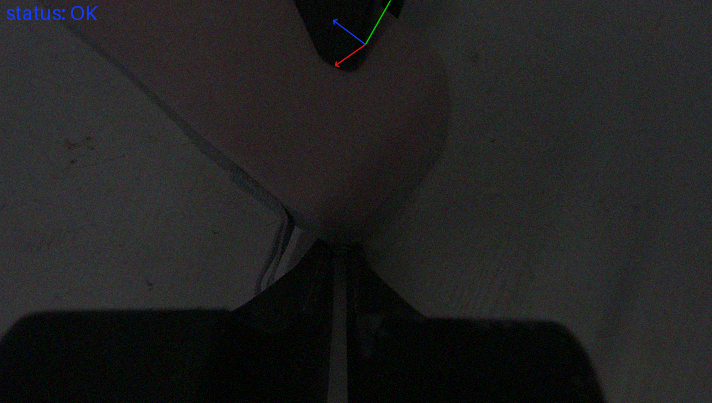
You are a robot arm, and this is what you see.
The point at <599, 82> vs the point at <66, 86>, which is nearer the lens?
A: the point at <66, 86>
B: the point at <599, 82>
B

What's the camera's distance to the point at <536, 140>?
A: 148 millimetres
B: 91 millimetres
A

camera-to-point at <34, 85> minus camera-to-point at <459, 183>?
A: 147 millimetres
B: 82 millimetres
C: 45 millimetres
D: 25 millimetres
D

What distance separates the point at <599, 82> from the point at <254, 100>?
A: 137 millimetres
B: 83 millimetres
A

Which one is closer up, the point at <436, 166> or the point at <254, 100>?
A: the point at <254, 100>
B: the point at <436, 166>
A

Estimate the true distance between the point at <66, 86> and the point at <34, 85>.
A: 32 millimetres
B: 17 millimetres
B

